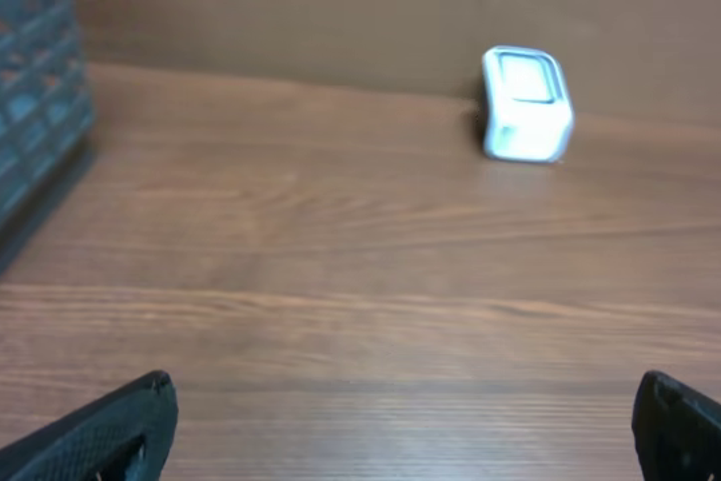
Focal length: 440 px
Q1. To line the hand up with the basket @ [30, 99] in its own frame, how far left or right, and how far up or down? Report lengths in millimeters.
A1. The gripper should go 255 millimeters to the left and 30 millimeters up.

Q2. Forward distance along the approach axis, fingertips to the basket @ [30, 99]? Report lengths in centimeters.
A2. Roughly 23.9 centimeters.

